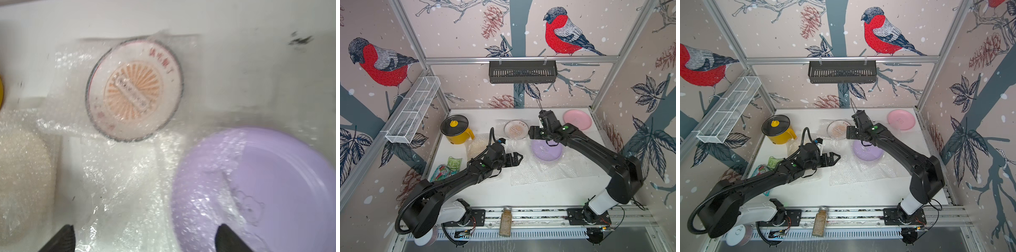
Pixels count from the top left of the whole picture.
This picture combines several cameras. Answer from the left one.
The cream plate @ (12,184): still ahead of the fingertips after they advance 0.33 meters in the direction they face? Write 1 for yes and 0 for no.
0
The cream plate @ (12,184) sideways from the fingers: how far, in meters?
0.243 left
